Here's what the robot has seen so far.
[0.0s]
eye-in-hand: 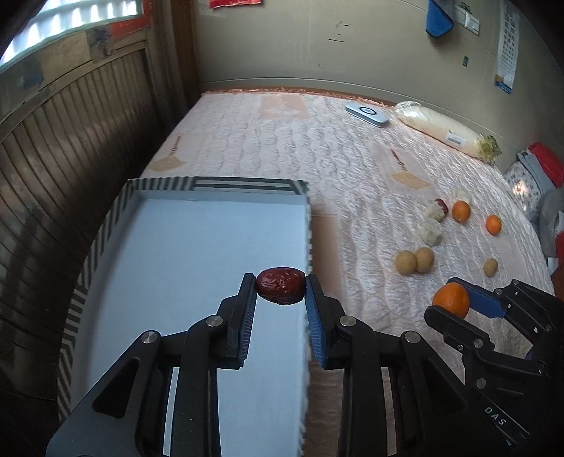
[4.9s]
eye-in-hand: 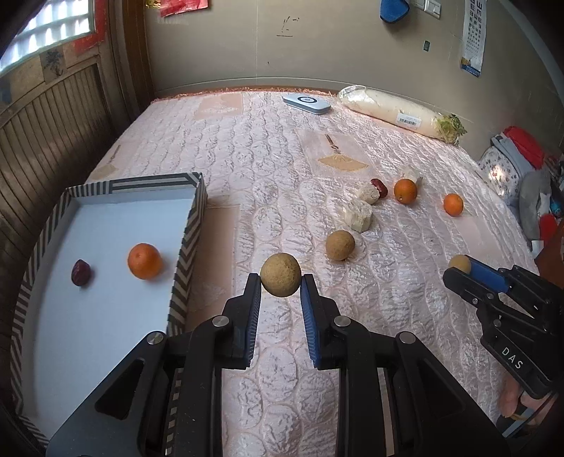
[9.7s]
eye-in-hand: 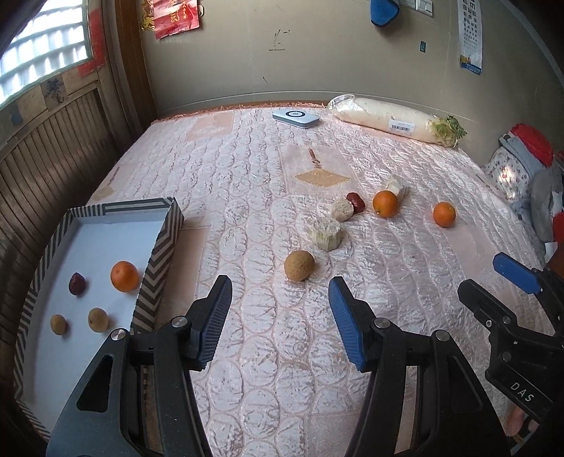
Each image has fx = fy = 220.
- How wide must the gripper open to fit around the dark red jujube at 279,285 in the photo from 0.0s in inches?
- 1.0 in
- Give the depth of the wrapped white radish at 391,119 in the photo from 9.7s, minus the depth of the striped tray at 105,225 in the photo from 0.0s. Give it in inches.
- 7.1 in
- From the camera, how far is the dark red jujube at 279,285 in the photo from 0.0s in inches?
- 4.3 in
